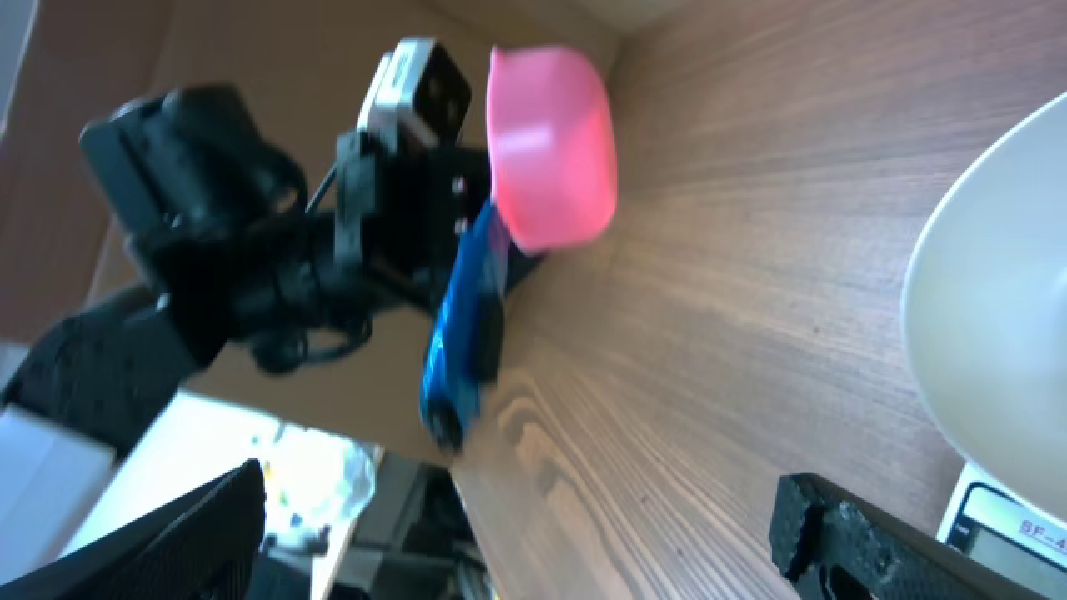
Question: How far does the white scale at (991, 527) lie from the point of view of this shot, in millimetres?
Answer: 240 millimetres

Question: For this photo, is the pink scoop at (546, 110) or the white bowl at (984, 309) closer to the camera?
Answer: The pink scoop

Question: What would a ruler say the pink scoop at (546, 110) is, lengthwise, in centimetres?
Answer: 6.9 centimetres

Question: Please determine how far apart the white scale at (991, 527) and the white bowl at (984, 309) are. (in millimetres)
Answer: 100 millimetres

